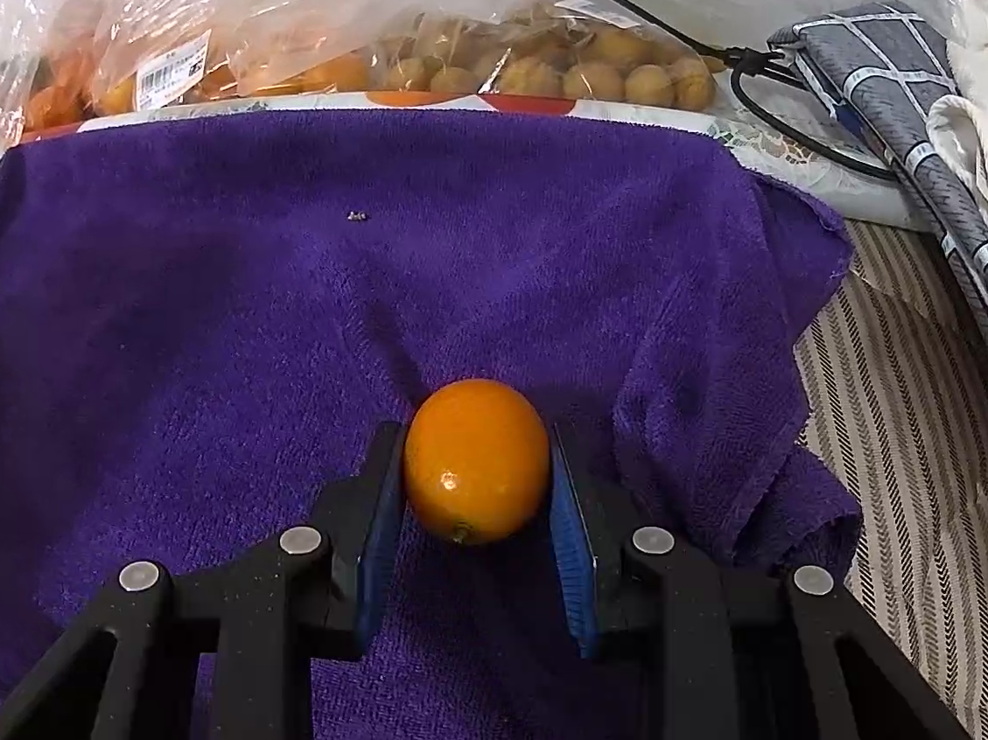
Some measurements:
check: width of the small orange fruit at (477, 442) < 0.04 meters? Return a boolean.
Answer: true
